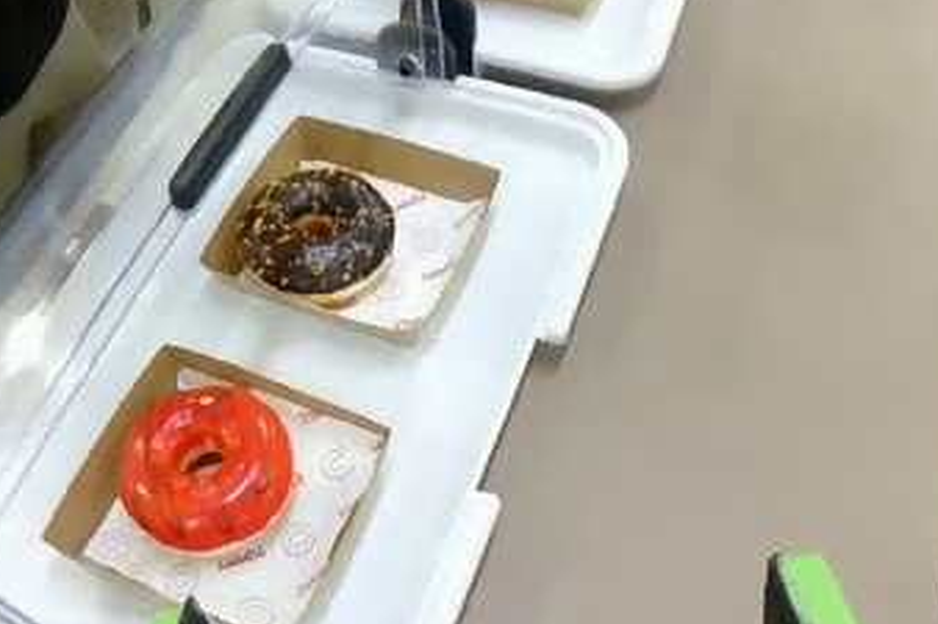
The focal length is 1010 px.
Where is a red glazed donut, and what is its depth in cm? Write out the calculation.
Location: (206, 472)
Edge pixels: (145, 531), (267, 409)
Size in the image = √((267 − 145)² + (531 − 409)²) = 173 px
Real size ≈ 8.8 cm
Distance from the camera = focal length × real size ÷ size in the image = 1010 × 8.8 ÷ 173 = 51.4 cm
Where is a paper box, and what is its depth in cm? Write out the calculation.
Location: (439, 195)
Edge pixels: (244, 189), (471, 263)
Size in the image = √((471 − 244)² + (263 − 189)²) = 239 px
Real size ≈ 14.6 cm
Distance from the camera = focal length × real size ÷ size in the image = 1010 × 14.6 ÷ 239 = 61.7 cm
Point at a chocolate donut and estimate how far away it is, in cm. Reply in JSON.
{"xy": [317, 237], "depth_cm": 58.7}
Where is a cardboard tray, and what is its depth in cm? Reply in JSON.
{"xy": [309, 140], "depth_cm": 63.7}
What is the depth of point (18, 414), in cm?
35.5
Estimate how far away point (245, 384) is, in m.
0.539
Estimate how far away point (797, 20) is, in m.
0.714
